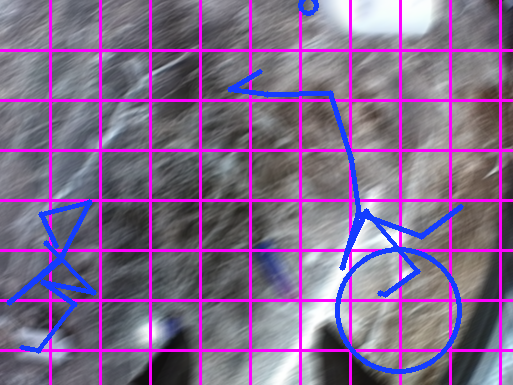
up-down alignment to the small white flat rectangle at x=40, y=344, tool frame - Down 7.5 centimetres
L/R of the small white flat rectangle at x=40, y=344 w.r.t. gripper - Left
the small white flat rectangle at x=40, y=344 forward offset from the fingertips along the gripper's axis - 2.1 centimetres
